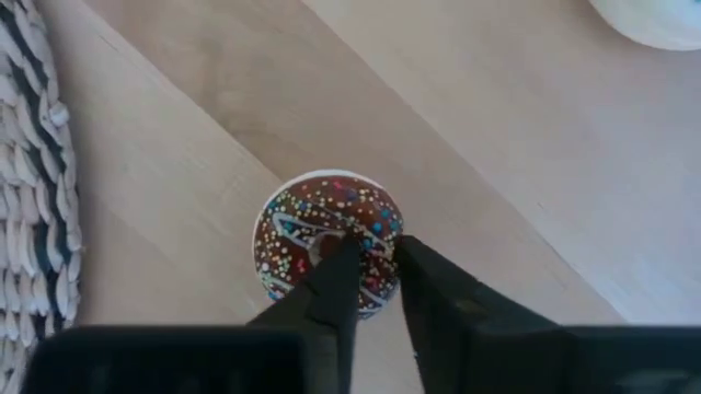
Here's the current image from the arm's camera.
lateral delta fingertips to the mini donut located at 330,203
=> 1.6 cm left
